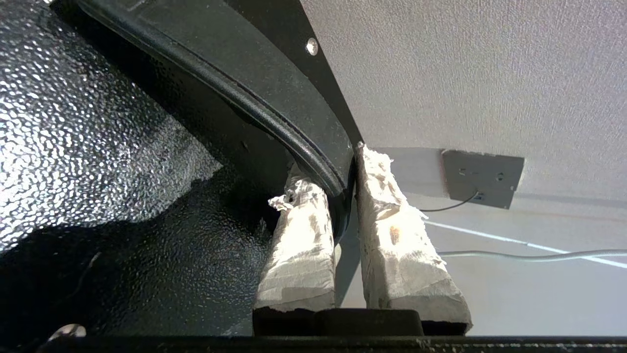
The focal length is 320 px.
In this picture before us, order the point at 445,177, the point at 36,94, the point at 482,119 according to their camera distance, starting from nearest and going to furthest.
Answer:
the point at 36,94 → the point at 482,119 → the point at 445,177

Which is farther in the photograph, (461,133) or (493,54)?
(461,133)

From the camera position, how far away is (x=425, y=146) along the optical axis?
0.413m

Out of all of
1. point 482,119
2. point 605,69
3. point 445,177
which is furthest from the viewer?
point 445,177

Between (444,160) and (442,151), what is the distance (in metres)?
0.024

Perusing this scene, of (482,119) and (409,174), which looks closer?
(482,119)

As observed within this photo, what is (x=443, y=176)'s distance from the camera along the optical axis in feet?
1.548

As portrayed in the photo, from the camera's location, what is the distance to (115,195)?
123mm

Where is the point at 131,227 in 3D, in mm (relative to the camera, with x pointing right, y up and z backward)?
(-78, -22, -129)

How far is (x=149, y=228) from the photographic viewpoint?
13.6cm

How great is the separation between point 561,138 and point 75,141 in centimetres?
40.9

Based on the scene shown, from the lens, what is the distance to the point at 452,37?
248 mm

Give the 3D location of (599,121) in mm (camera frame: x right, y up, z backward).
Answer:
(267, 51, -291)

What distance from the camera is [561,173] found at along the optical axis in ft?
1.273

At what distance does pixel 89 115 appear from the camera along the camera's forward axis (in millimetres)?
109

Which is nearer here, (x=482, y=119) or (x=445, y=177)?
(x=482, y=119)

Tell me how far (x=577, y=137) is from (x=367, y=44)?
0.241 metres

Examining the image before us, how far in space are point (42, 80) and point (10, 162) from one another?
1.11 inches

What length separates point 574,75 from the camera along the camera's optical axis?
0.251 meters

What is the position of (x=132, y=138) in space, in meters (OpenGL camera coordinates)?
(-0.075, 0.015, -0.125)

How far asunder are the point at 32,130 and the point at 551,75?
0.335 meters

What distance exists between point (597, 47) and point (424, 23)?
0.124m

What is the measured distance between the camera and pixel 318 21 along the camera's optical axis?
0.884 feet
